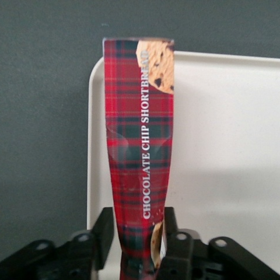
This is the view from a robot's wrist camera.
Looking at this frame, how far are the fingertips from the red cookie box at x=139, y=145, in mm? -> Right now, the red cookie box at x=139, y=145 is 67 millimeters from the gripper tips.
